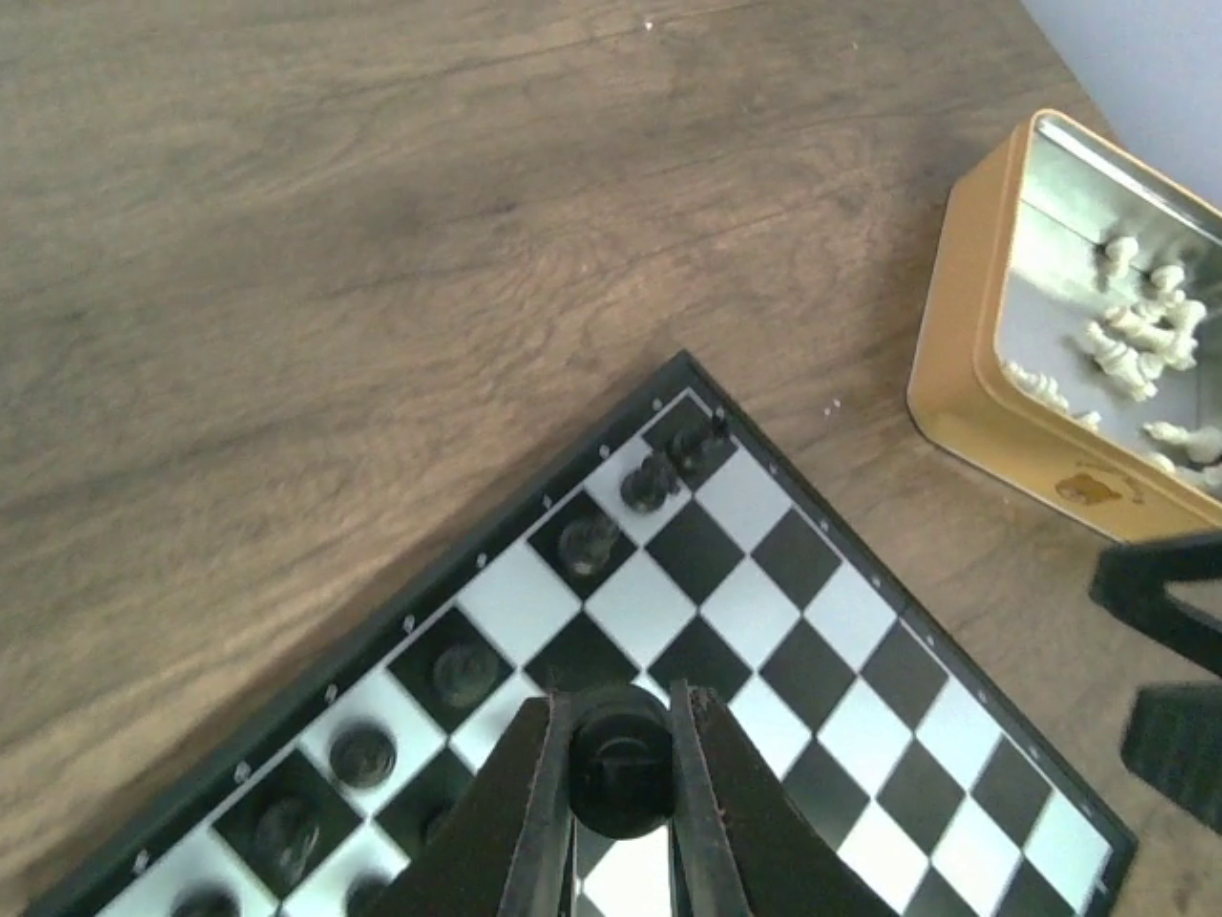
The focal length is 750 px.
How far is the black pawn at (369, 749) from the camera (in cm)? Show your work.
Real size ≈ 1.9 cm
Edge pixels: (340, 779), (387, 732)
Size in pixels = √((387 − 340)² + (779 − 732)²) = 66 px
Depth = focal length × real size / size in pixels = 750 × 1.9 / 66 = 21.6 cm
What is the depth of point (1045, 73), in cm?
49.8
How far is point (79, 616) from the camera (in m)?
0.232
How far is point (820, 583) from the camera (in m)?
0.301
